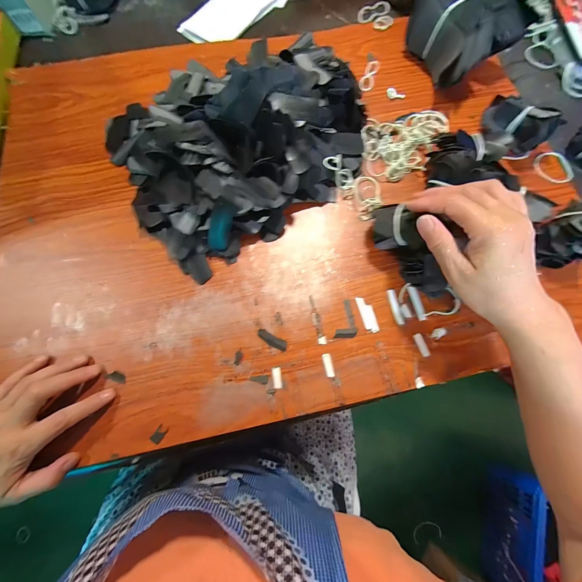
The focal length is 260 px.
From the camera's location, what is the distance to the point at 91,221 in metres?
0.359

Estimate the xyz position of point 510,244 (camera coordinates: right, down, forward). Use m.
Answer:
(0.175, -0.038, 0.208)

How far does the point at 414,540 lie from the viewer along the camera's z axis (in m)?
0.921

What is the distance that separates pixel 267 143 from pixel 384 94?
0.243 metres

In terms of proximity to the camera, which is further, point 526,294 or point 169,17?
point 169,17

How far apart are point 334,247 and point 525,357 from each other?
226mm

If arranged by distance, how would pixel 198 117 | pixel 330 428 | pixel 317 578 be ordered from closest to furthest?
pixel 317 578 < pixel 198 117 < pixel 330 428

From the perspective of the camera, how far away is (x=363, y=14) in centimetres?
49.3

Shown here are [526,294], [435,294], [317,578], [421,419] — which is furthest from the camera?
[421,419]

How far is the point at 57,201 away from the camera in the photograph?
1.181ft

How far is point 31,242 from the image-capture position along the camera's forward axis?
340 millimetres

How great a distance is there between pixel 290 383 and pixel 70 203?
1.260 feet

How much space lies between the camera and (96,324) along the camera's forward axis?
0.317m

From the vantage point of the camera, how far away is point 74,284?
0.328 m

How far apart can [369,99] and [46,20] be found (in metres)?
0.587

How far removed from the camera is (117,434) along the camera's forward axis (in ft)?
0.952

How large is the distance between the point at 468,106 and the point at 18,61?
768mm

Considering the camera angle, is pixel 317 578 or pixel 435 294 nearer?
pixel 317 578

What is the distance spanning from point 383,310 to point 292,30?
0.538 meters

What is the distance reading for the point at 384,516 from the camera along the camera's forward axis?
0.962 meters

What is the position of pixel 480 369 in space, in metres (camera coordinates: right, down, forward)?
(0.226, 0.093, 0.310)

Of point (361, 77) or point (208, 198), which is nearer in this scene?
point (208, 198)

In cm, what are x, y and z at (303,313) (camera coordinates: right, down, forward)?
(1.6, 2.8, 32.5)
